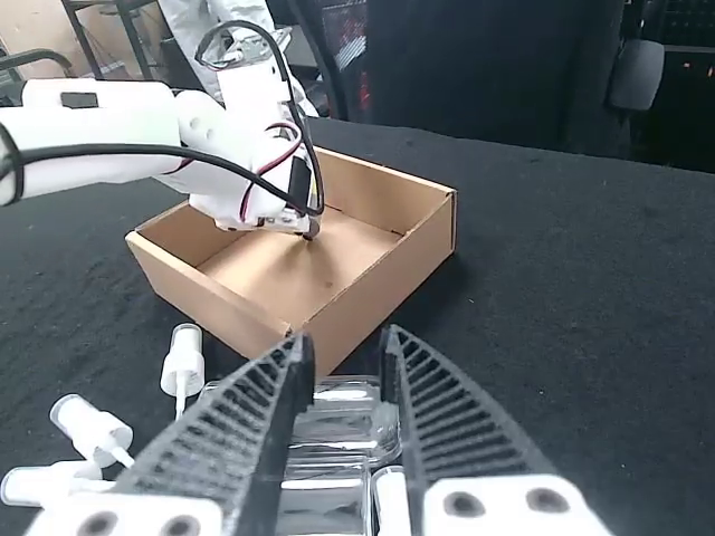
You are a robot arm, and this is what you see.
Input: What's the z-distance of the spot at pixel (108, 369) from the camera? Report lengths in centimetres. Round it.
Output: The camera is 32cm from the spot at pixel (108, 369).
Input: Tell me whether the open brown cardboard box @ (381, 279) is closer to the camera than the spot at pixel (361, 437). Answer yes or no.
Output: no
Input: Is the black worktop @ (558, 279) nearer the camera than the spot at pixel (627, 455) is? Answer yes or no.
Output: no
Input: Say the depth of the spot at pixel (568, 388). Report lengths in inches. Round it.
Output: It's 10in away.
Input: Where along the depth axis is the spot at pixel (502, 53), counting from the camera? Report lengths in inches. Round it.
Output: Close to 23in.
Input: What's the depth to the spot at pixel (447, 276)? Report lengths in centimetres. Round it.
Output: Close to 34cm.
